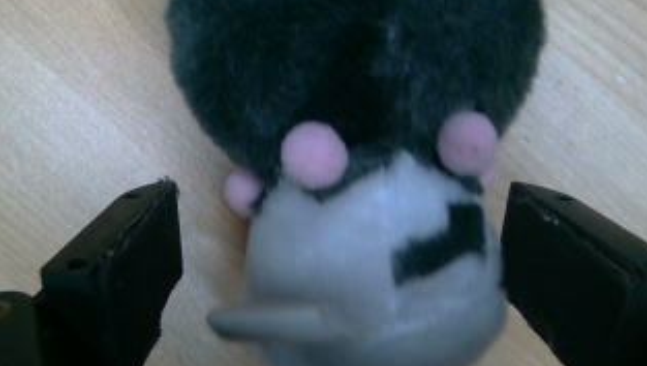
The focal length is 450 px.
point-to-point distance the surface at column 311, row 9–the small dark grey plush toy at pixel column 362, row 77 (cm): 1.3
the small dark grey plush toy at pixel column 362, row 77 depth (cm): 7.1
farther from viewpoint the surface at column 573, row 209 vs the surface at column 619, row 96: surface at column 619, row 96
